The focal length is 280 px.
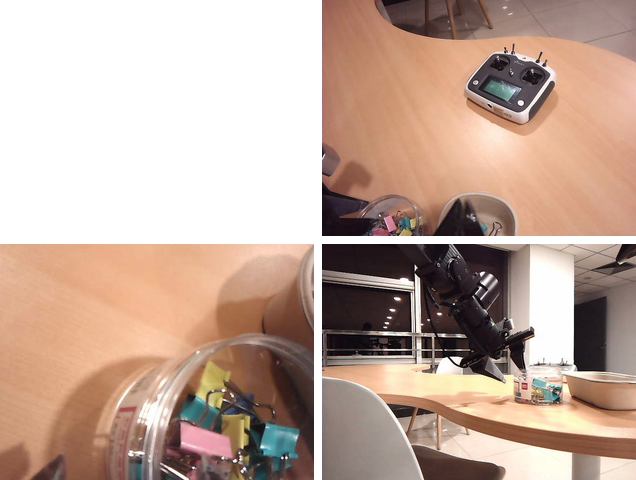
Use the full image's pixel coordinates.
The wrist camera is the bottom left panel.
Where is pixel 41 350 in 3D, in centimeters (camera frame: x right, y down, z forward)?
(-5.7, -0.6, 13.9)

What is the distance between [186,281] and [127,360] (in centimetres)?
6.6

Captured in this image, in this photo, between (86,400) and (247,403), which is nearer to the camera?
(86,400)

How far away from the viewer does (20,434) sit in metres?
0.13

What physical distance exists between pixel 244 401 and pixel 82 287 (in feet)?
0.37

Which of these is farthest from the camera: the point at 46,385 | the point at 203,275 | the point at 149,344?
the point at 203,275

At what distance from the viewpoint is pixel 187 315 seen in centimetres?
17.5

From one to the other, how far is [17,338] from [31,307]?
0.02m

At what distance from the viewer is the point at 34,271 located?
14.4 centimetres

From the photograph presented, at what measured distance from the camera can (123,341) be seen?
15.6cm

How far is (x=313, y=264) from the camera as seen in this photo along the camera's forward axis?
5.96 inches

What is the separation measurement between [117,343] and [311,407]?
0.433 ft

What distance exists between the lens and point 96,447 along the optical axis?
0.14 metres

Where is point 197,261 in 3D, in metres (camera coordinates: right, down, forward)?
(0.027, -0.067, 0.186)

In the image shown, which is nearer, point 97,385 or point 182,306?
point 97,385

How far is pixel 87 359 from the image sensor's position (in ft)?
0.48

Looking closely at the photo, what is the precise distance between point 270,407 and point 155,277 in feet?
0.36

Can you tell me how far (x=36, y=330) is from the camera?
0.14 meters

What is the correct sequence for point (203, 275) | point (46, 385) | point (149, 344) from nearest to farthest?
point (46, 385), point (149, 344), point (203, 275)

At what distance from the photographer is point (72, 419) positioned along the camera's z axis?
0.458 ft

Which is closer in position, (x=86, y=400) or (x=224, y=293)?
(x=86, y=400)

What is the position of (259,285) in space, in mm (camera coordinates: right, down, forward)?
(74, -55, 203)

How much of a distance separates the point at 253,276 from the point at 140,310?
93 millimetres
